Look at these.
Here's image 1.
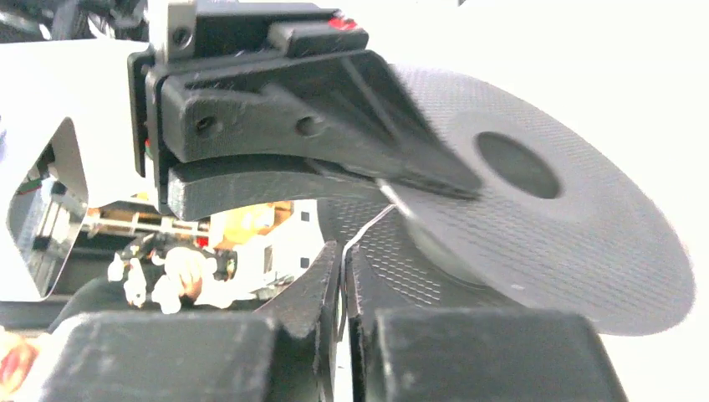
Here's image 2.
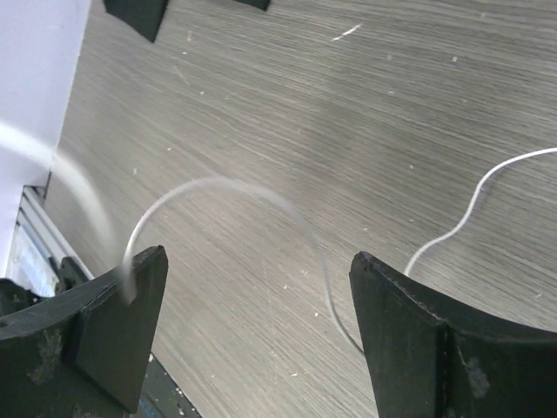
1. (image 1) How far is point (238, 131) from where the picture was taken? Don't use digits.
Four inches.
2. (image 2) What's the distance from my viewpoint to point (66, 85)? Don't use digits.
Twenty-five inches.
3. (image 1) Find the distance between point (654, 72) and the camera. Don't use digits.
Thirteen inches.
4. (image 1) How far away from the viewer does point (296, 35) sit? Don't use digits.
Five inches.
